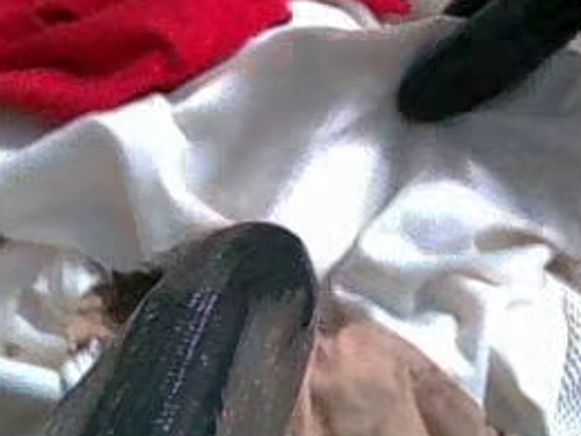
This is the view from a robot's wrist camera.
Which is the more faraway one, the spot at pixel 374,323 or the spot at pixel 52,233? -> The spot at pixel 52,233.
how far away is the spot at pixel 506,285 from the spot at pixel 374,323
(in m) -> 0.05 m.
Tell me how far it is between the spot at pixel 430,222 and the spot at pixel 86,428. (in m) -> 0.24 m.
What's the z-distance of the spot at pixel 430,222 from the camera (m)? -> 0.30 m.
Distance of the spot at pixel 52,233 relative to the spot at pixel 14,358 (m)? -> 0.05 m.
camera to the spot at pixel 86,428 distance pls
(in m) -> 0.07 m.
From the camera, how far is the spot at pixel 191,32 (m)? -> 0.39 m.
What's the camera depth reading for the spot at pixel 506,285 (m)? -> 0.29 m.
